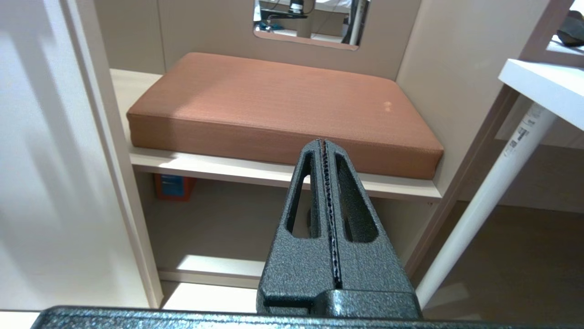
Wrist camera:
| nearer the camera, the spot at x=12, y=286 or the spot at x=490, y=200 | spot at x=490, y=200 |
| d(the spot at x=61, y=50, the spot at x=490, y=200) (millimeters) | 742 |
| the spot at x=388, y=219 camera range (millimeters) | 944 |
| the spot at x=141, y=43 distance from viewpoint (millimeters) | 948 |
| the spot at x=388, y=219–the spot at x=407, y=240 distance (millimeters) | 154 |
